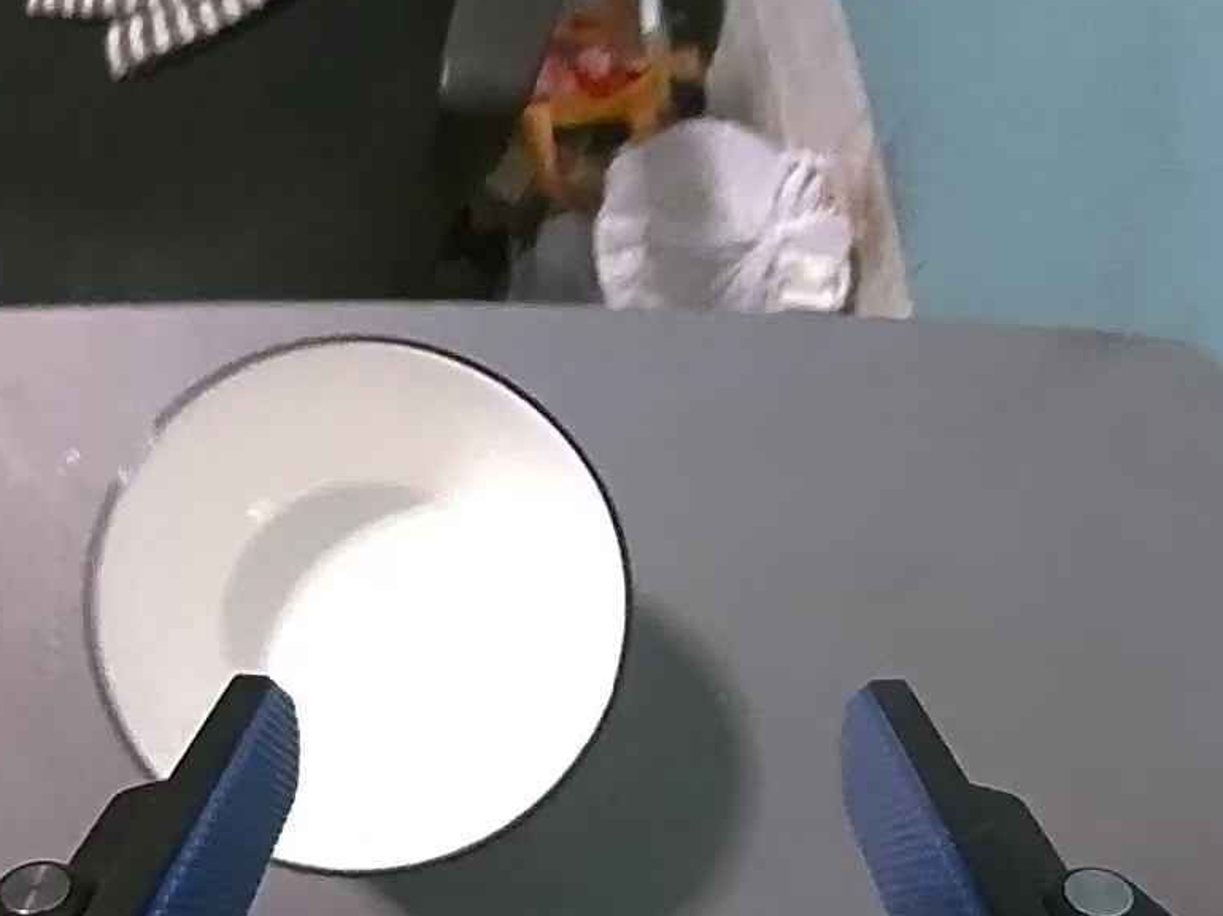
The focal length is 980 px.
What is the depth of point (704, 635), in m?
0.280
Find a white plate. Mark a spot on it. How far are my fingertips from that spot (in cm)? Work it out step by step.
Where the fingertips would meet: at (581, 724), depth ≈ 12.9 cm
White plate: at (361, 521), depth ≈ 24.5 cm
Forward = object depth - fingertip depth = 24.5 - 12.9 = 11.6 cm
Right of the fingertips ≈ -5.5 cm
Down from the fingertips ≈ -1.9 cm
Distance = sqrt(forward^2 + right^2 + down^2) = sqrt(11.6^2 + (-5.5)^2 + (-1.9)^2) = 13.0 cm
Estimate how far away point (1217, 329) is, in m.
0.343
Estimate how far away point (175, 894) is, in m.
0.075
